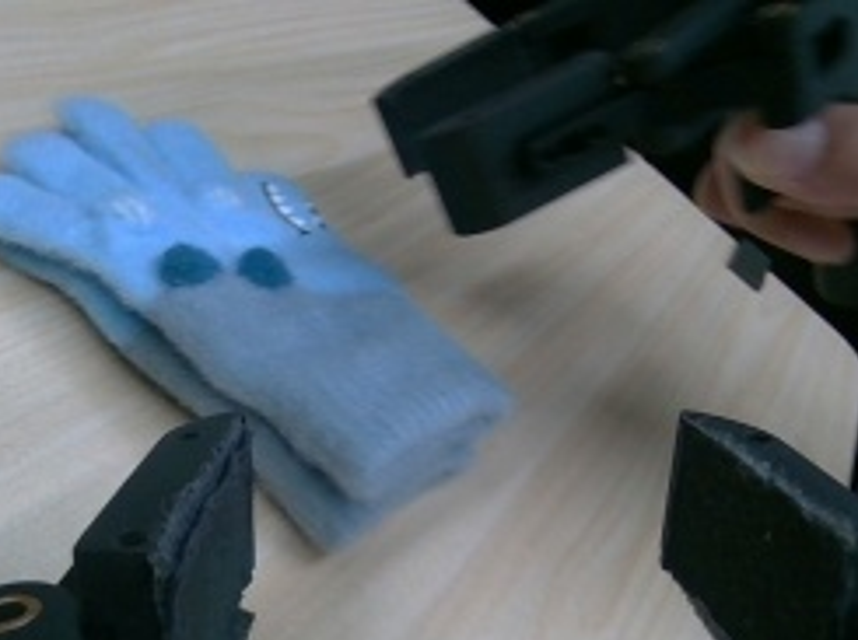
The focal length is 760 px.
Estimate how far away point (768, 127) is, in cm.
14.0
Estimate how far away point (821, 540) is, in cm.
7.4
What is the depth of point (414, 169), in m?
0.201
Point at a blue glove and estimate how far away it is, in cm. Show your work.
Position in the image: (187, 246)
Edge pixels: (46, 134), (436, 480)
Size in pixels = √((436 - 46)² + (480 - 134)²) = 521 px
Real size ≈ 12.8 cm
Distance from the camera = focal length × real size / size in pixels = 760 × 12.8 / 521 = 18.7 cm
